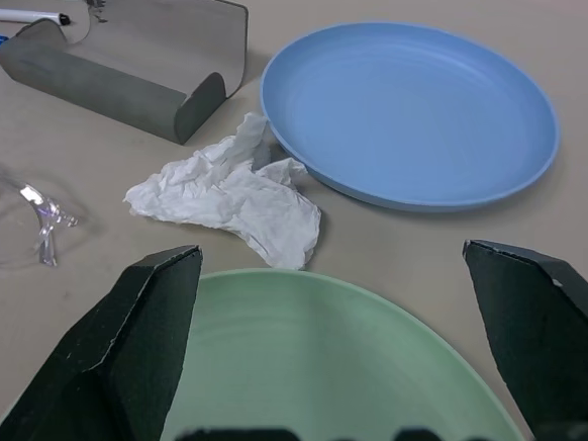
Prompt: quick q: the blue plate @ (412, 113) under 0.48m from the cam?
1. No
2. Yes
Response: 2. Yes

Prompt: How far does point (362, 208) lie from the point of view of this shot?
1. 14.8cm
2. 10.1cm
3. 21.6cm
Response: 3. 21.6cm

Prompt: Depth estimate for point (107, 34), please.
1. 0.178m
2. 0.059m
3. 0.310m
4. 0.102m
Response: 3. 0.310m

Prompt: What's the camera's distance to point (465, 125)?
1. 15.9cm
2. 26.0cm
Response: 2. 26.0cm

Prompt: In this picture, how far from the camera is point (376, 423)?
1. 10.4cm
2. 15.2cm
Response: 2. 15.2cm

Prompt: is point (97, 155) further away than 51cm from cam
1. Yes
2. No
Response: 2. No

